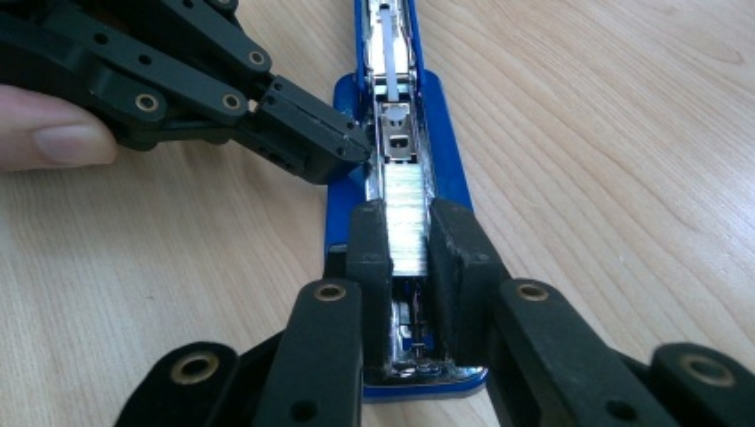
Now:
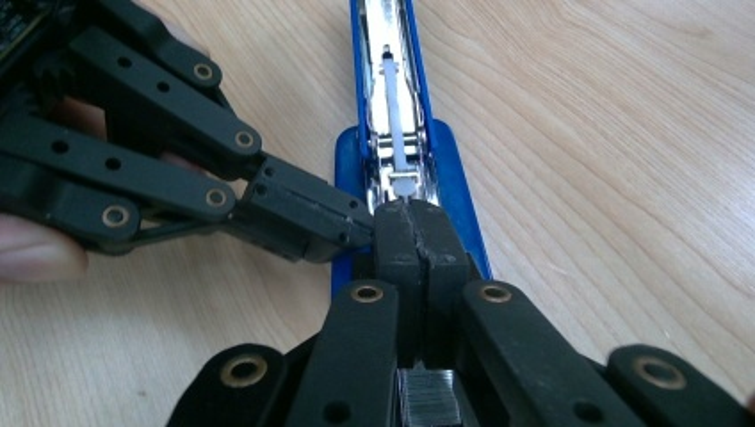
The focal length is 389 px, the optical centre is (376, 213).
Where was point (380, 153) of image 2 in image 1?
[375, 89]
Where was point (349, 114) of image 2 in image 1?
[347, 66]
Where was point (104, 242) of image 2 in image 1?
[134, 128]
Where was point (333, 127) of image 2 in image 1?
[332, 76]
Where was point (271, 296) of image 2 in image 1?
[271, 217]
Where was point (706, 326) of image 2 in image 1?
[655, 252]
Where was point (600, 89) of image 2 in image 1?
[576, 54]
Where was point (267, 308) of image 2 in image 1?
[267, 228]
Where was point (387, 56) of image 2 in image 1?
[384, 6]
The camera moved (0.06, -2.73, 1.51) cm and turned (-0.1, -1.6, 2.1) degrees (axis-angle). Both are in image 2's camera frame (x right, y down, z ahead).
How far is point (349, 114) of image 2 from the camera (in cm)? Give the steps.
In image 1: (347, 66)
Lens distortion: small
Corrected for the turn = (347, 66) rotated by (0.1, 1.6, -2.1) degrees = (353, 66)
Shift in y = 66 - 114 = -48 px
Pixels from centre = 66 - 213 = -147 px
Depth = (focal length * move down - pixels from centre * move ahead) / shift = (389 * (-2.73) - (-147) * 1.51) / (-48) = (-1061.97 - (-221.97)) / (-48) = -840 / (-48) = 17.5 cm
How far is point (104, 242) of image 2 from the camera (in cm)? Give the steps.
In image 1: (134, 128)
Lens distortion: small
Corrected for the turn = (134, 128) rotated by (0.1, 1.6, -2.1) degrees = (146, 137)
Shift in y = 137 - 242 = -105 px
Pixels from centre = 137 - 213 = -76 px
Depth = (focal length * move down - pixels from centre * move ahead) / shift = (389 * (-2.73) - (-76) * 1.51) / (-105) = (-1061.97 - (-114.76)) / (-105) = -947.21 / (-105) = 9.0 cm
